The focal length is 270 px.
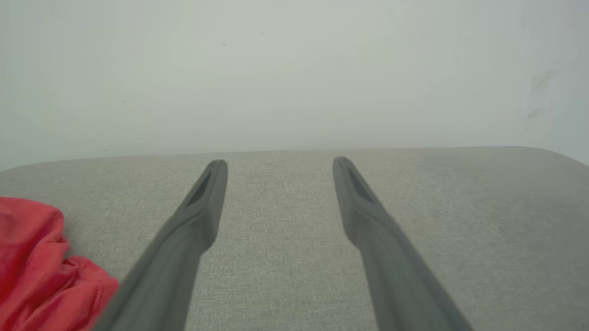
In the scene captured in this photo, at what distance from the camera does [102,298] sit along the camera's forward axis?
201 millimetres

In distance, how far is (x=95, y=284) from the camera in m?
0.203

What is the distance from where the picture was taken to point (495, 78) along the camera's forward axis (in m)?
0.654

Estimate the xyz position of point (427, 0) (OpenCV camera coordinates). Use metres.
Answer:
(0.278, -0.346, 0.531)

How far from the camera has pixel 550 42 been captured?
63.3 centimetres

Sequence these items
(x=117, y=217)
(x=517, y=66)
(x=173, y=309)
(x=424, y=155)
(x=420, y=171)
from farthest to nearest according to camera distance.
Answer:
1. (x=517, y=66)
2. (x=424, y=155)
3. (x=420, y=171)
4. (x=117, y=217)
5. (x=173, y=309)

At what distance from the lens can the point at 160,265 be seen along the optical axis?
0.065 metres

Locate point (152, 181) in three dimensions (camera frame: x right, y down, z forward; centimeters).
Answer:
(-19.3, 2.1, 36.3)

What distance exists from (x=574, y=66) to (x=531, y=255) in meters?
0.749

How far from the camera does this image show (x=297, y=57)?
54.4 centimetres

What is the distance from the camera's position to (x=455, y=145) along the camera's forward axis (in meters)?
0.734

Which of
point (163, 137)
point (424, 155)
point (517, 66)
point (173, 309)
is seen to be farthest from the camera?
point (517, 66)

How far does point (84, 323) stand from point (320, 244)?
0.647 feet

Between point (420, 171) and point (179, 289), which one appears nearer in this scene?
point (179, 289)

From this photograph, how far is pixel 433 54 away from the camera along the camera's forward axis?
0.592m

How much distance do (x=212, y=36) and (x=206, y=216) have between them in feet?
1.674

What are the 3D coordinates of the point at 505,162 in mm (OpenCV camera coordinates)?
(382, -5, 481)

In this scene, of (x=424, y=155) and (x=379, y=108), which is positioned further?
(x=379, y=108)

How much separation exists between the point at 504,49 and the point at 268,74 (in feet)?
1.890

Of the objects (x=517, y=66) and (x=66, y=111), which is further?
(x=517, y=66)

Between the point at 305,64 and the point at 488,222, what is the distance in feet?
1.383

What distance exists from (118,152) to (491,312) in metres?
0.673

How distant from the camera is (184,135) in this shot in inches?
23.11
